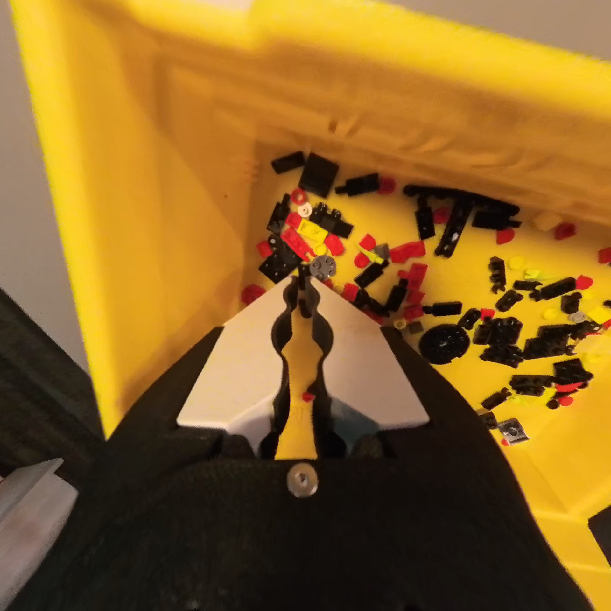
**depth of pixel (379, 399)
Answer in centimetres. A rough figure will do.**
7 centimetres.

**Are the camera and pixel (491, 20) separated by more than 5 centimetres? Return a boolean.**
True

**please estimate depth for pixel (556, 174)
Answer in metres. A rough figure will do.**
I'd estimate 0.07 metres.

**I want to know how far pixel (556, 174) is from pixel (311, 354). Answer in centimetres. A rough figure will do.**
Looks like 15 centimetres.

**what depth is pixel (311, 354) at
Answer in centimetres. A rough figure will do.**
Looks like 19 centimetres.

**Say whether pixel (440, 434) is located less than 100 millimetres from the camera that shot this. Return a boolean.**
True

